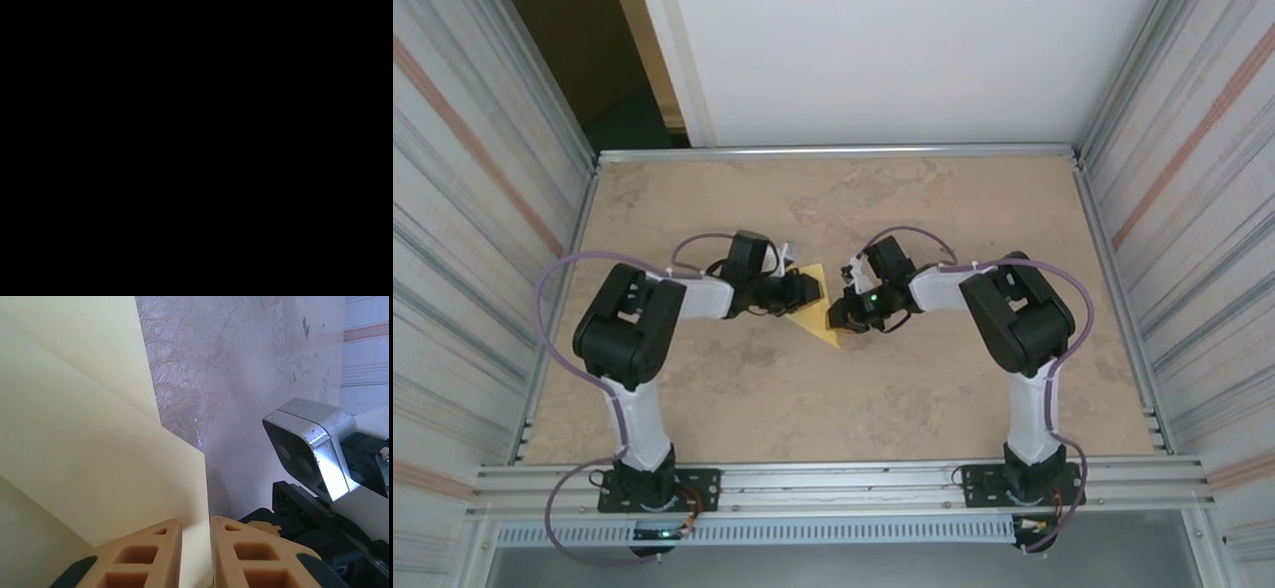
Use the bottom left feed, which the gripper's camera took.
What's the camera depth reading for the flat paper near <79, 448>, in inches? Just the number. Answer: 3.1
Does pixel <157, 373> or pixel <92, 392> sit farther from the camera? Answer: pixel <157, 373>
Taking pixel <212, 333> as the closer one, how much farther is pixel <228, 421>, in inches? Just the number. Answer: 0.9
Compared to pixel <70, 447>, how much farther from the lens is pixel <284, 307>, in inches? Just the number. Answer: 5.8
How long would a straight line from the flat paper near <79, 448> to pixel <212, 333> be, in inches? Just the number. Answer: 3.9
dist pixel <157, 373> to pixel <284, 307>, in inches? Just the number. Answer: 7.2
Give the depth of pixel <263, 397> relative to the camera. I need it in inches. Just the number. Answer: 7.9
